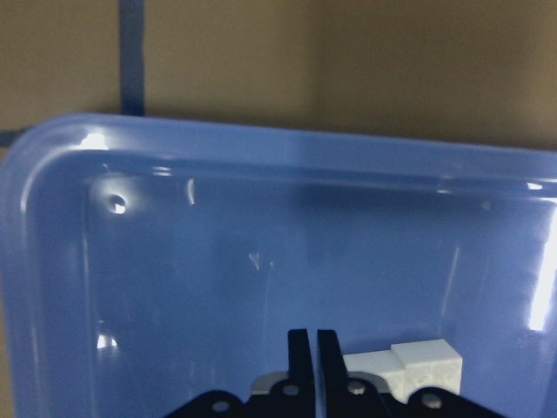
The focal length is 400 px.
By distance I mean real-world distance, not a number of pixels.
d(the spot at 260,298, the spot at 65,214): 9.9 cm
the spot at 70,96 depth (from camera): 17.4 cm
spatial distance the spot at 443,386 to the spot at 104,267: 18.5 cm
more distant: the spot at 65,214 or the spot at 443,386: The spot at 443,386
